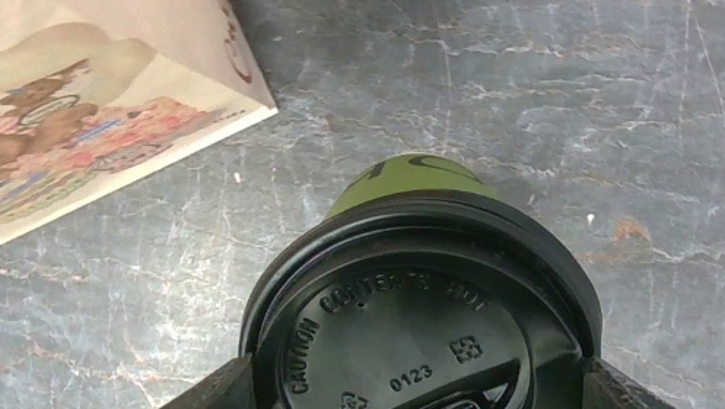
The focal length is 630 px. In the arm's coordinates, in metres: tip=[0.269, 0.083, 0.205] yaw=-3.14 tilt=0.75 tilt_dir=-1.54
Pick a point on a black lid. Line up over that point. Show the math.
Black lid: at (422, 320)
Spot straight below the gripper: (419, 371)
Gap right in the image ≈ 0.001 m
Gap up in the image ≈ 0.013 m
Image right, in the arm's axes = (cos(yaw), sin(yaw)) = (cos(-3.14), sin(-3.14)) = (-1.000, -0.002)
Image up, in the arm's axes = (-sin(yaw), cos(yaw)) = (0.002, -1.000)
Move = gap right × image right + gap up × image up = 0.001 × (-1.000, -0.002) + 0.013 × (0.002, -1.000) = (-0.001, -0.013) m
Goal = tip + move = (0.269, 0.083) + (-0.001, -0.013) = (0.268, 0.070) m
Length of the move = √((-0.001)² + (-0.013)²) = 0.013 m
Lined up before moving (within 0.02 m)? 0.013 < 0.02, so yes
